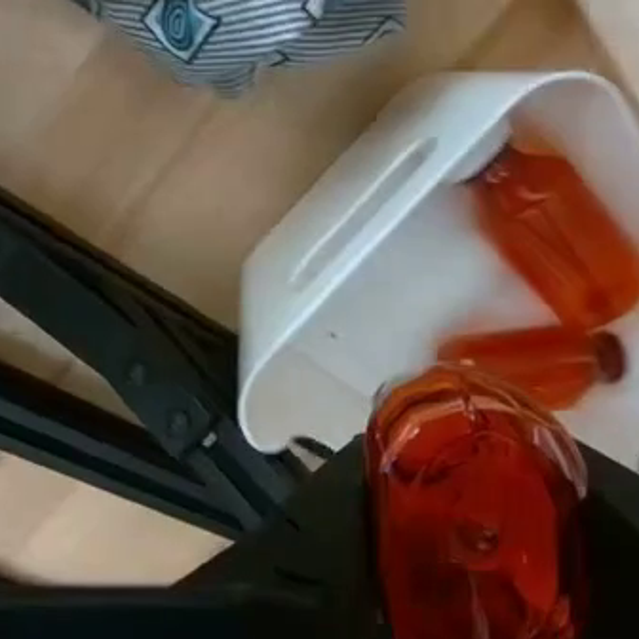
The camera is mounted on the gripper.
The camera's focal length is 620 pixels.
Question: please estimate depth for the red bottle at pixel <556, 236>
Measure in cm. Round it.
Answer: 24 cm

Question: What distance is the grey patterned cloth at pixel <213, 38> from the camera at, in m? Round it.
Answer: 0.14 m

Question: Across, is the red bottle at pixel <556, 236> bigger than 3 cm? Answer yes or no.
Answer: Yes

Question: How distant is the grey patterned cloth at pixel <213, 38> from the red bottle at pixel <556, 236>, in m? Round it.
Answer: 0.15 m

